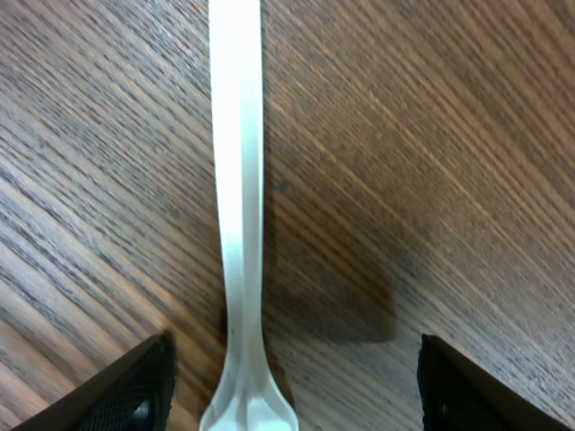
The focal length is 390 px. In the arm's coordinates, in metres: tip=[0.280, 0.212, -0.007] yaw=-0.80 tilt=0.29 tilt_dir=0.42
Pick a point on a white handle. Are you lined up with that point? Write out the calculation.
White handle: pixel (240, 180)
Going straight down, the gripper lands at: (291, 339)
Offset right in the picture ≈ -0.013 m
Offset up in the picture ≈ 0.043 m
Picture right, in the arm's axes = (cos(yaw), sin(yaw)) = (cos(-0.80), sin(-0.80)) = (0.697, -0.717)
Picture up, in the arm's axes = (-sin(yaw), cos(yaw)) = (0.717, 0.697)
Move = offset right × picture right + offset up × picture up = -0.013 × (0.697, -0.717) + 0.043 × (0.717, 0.697) = (0.022, 0.039) m
Goal = tip + move = (0.280, 0.212) + (0.022, 0.039) = (0.302, 0.251) m
Distance to move = √(0.022² + 0.039²) = 0.045 m
Lined up (within 0.02 m)? 0.045 ≥ 0.02, so no
